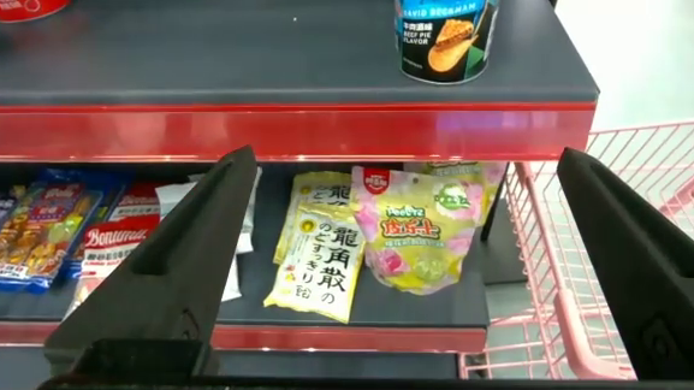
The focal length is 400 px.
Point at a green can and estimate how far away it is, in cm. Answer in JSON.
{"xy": [449, 17], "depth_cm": 23.2}
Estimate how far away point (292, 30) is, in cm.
33.1
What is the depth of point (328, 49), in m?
0.305
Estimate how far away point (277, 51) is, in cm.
30.8
